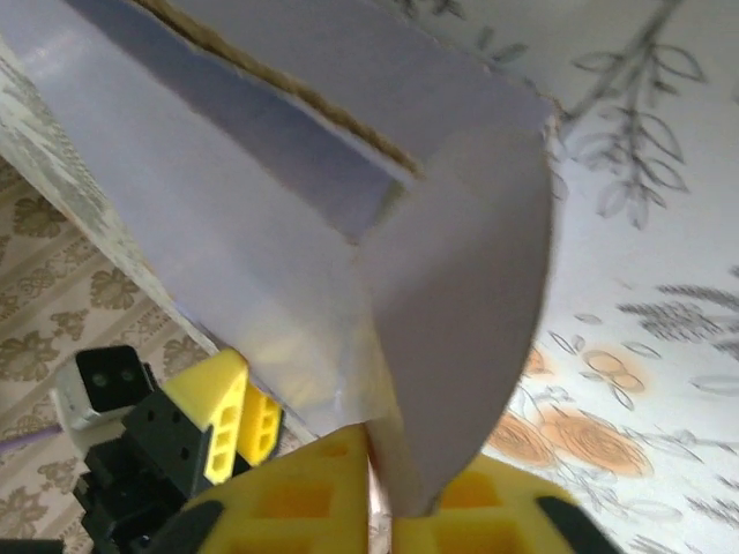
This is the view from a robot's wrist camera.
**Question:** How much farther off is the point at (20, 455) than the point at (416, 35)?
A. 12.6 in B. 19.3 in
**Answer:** B.

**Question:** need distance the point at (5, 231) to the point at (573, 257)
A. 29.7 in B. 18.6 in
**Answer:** A.

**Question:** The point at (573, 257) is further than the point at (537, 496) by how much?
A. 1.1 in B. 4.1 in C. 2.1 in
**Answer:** A.

